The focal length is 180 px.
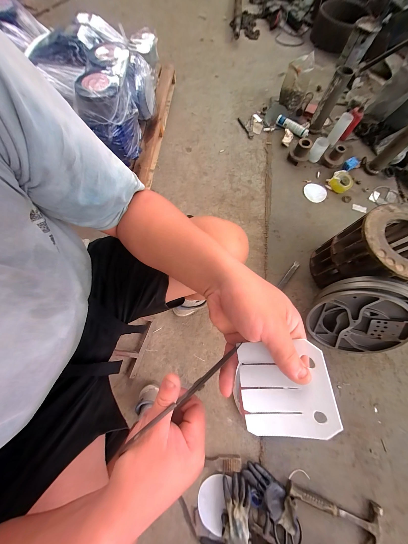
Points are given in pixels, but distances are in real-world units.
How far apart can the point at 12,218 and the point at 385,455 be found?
133.1 cm

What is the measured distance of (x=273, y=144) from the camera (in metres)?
1.150

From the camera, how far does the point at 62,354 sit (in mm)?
244

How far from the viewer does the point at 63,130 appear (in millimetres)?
175

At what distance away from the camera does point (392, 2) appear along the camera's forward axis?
132.3 centimetres

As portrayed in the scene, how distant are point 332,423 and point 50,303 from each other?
324 millimetres

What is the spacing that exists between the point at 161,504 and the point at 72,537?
8.4cm

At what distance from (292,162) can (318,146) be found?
14.4cm

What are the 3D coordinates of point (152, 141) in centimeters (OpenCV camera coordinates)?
(-32.0, -81.2, 110.8)

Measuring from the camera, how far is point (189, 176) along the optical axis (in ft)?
3.569

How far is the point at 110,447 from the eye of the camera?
394mm

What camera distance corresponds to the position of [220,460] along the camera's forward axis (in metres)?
0.687

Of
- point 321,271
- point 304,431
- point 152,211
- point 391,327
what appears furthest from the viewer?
point 321,271

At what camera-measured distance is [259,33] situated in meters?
1.482

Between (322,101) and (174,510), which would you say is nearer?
(174,510)

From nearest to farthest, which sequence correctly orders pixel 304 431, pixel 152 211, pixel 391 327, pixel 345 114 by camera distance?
pixel 304 431 < pixel 152 211 < pixel 391 327 < pixel 345 114

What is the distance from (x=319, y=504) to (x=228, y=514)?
0.336 meters

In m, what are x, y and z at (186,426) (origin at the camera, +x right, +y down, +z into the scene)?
(-0.021, 0.182, 0.210)

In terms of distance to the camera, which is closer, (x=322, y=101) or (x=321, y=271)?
(x=321, y=271)

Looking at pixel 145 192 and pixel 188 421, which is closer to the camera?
pixel 188 421

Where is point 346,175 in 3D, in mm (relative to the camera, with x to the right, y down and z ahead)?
(847, -572, 1063)

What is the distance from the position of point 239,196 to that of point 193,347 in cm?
86.2

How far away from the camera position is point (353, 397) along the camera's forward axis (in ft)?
2.515
